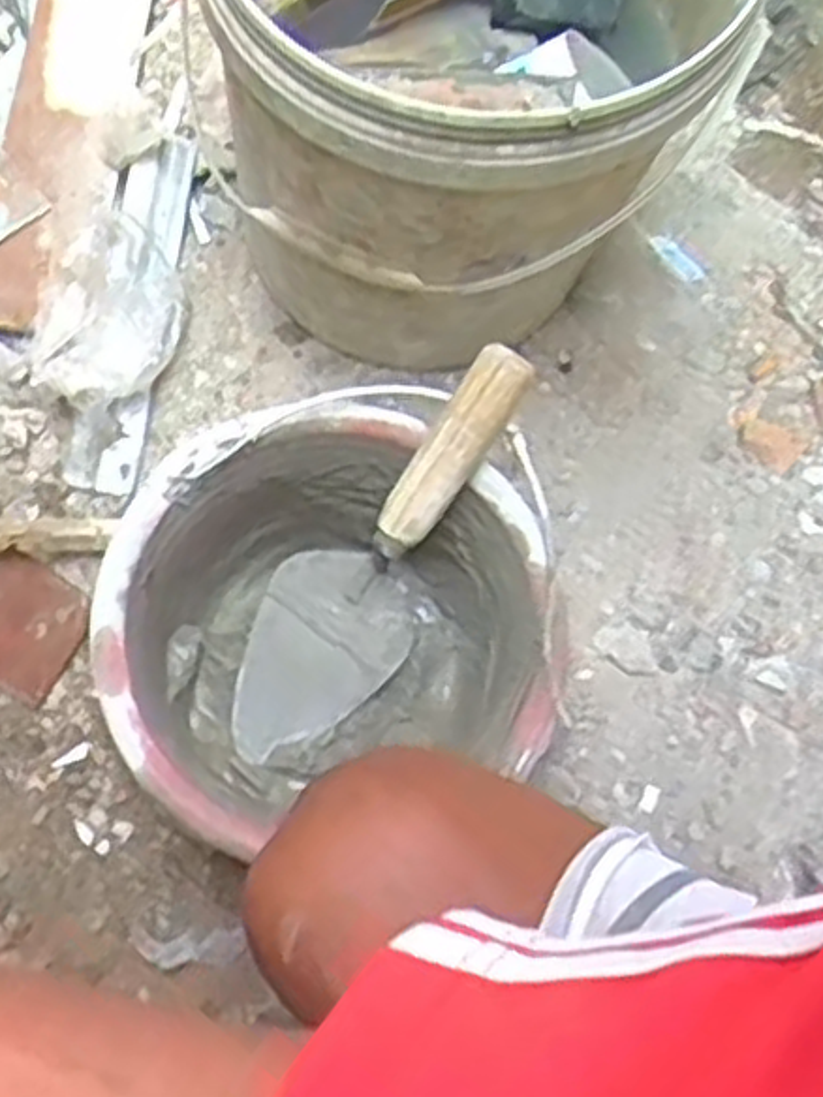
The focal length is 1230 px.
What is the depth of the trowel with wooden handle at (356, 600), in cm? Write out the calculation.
Edges: (480, 353), (301, 753)
Physical span ≈ 26.3 cm
Span in the image = √((480 - 301)² + (753 - 353)²) = 438 px
Distance from the camera = focal length × physical span / span in the image = 1230 × 26.3 / 438 = 73.9 cm
